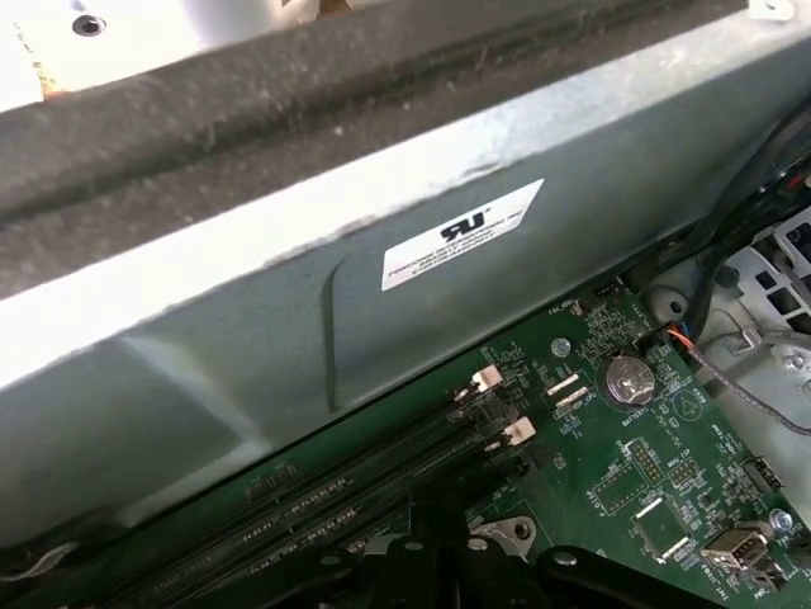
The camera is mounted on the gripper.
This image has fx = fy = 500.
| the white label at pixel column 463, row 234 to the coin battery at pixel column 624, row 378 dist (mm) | 135 |
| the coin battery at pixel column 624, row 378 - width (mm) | 21 |
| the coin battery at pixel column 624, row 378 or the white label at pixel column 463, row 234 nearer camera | white label |
